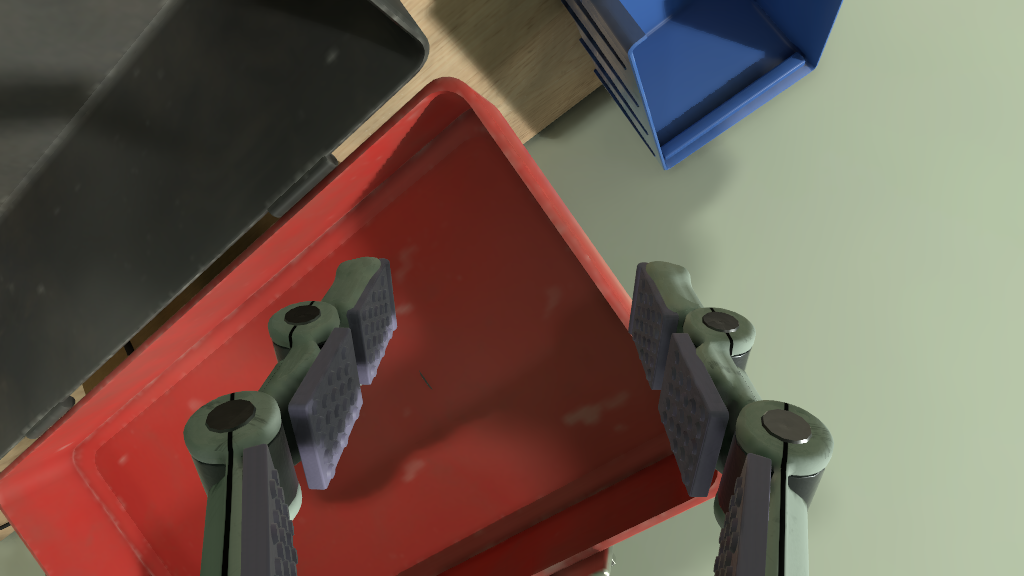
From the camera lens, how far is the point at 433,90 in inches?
8.69

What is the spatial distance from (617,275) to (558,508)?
11.61 inches

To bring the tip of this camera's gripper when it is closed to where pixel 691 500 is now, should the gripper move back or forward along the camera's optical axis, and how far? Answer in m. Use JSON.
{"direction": "forward", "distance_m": 0.084}

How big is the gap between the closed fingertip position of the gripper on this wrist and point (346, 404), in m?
0.05

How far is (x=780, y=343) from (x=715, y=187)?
157 millimetres

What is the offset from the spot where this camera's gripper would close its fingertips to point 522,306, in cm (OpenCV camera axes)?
(0.6, 0.1, 14.2)

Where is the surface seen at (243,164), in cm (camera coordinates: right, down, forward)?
(-12.5, -5.7, 25.0)

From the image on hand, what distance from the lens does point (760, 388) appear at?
19.33 inches

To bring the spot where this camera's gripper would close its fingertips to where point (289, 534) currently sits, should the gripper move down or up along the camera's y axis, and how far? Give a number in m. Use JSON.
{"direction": "down", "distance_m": 0.032}

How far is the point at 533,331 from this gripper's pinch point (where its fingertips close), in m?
0.14

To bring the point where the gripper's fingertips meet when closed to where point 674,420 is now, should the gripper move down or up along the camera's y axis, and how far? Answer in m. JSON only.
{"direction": "down", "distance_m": 0.019}

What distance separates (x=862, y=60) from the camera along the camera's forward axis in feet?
1.58

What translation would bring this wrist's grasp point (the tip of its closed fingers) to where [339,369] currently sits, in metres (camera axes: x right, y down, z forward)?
(-0.035, 0.008, -0.029)

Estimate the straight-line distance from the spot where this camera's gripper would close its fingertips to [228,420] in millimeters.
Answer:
70

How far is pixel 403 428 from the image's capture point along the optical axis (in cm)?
31.3

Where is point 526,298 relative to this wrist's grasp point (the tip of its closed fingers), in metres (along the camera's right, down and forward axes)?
(0.008, -0.003, 0.140)

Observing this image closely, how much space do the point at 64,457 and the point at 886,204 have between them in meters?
0.67

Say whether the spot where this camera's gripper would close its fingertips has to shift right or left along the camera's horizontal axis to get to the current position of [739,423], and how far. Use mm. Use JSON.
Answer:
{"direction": "right", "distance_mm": 39}

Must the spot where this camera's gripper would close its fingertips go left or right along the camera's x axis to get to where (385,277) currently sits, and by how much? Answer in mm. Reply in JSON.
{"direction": "left", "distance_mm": 33}

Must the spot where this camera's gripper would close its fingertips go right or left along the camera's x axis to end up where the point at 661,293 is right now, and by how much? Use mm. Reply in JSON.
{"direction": "right", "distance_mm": 36}
